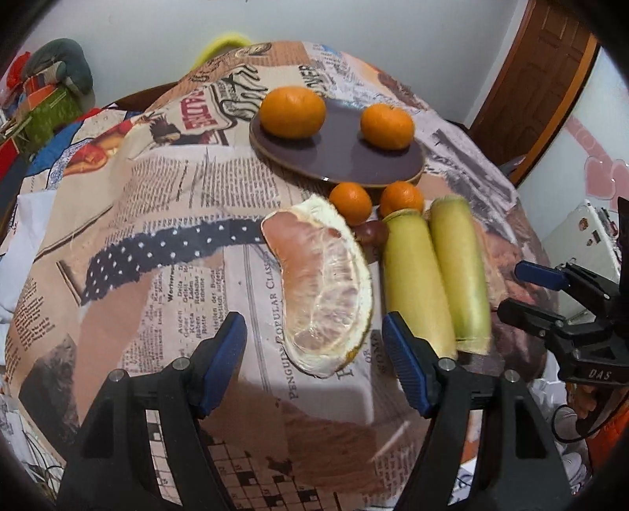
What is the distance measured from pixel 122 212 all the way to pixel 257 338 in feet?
0.487

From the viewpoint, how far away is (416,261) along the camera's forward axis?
0.439 feet

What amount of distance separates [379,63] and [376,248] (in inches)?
66.89

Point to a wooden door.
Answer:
(530, 87)

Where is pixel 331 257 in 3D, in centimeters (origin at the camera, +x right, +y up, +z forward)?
(0.9, -0.2, 13.7)

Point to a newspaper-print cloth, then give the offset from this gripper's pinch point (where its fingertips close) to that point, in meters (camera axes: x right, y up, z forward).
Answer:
(177, 197), offset (-0.105, 0.078, 0.029)

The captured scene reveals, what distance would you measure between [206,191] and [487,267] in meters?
0.228

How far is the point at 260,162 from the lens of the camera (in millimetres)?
205

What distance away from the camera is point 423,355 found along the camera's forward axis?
0.248 ft

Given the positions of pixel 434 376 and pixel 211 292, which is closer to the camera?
pixel 434 376

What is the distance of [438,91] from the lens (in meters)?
1.479

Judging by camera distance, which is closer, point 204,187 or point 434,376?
point 434,376

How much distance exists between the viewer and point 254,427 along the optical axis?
0.093m

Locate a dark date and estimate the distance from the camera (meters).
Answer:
[371, 233], 0.147 meters

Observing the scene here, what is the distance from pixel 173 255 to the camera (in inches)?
5.30

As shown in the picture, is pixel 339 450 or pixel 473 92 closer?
pixel 339 450

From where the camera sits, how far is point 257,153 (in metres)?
0.211

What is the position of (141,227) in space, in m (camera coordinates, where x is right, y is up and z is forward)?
(-0.122, 0.018, 0.137)

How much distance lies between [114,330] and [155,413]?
5.7 centimetres

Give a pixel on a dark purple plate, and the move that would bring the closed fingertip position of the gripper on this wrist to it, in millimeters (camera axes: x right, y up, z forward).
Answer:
(342, 157), offset (27, 131, 98)

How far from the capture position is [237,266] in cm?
14.2
